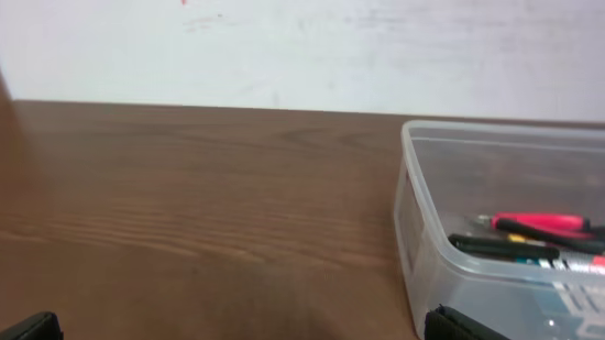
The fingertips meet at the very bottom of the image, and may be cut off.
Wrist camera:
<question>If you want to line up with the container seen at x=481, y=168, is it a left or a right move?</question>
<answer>For alignment with the container seen at x=481, y=168, the direction of travel is right.</answer>
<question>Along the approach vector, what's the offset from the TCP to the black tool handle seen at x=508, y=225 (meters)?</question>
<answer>The forward distance from the fingertips along the gripper's pointing direction to the black tool handle seen at x=508, y=225 is 0.226 meters.</answer>
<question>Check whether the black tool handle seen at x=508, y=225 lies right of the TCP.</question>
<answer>yes</answer>
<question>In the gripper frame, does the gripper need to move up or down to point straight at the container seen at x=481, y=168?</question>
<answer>In the gripper's own frame, pointing straight at the container seen at x=481, y=168 requires the gripper to move down.</answer>
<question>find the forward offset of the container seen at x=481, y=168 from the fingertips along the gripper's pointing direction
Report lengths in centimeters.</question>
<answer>Along the gripper's pointing direction, the container seen at x=481, y=168 lies ahead of the fingertips by 25.6 centimeters.</answer>
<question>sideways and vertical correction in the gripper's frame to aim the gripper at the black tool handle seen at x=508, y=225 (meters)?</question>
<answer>In gripper coordinates, pointing the fingers straight at the black tool handle seen at x=508, y=225 calls for a shift of 0.245 meters right and 0.101 meters down.</answer>
